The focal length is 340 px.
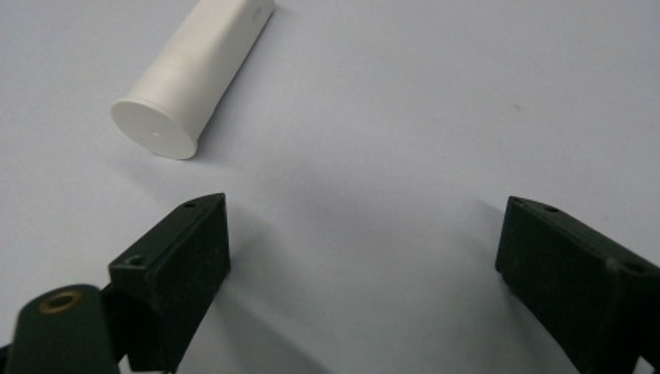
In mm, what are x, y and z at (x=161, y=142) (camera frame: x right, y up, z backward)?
(-56, 15, -112)

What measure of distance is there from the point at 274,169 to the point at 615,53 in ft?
0.502

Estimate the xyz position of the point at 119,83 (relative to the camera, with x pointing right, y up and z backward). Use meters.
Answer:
(-0.085, 0.043, -0.137)

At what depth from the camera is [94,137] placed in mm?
124

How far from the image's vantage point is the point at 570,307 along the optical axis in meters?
0.065

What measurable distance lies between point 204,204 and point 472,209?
0.269 ft

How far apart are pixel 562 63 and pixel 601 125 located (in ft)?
0.109

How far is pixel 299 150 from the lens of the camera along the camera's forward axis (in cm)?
12.1

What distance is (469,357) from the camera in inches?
3.52

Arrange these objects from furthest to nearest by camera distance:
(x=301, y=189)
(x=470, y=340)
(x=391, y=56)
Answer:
(x=391, y=56) > (x=301, y=189) > (x=470, y=340)

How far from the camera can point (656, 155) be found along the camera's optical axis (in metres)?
0.119

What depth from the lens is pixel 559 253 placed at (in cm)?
6.7

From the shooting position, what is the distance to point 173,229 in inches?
2.71

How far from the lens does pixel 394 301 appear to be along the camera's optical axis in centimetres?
9.6

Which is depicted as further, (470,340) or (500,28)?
(500,28)

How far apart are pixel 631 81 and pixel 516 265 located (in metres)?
0.113

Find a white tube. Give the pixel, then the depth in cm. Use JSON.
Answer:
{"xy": [196, 74], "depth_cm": 11.0}

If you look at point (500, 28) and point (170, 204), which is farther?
point (500, 28)
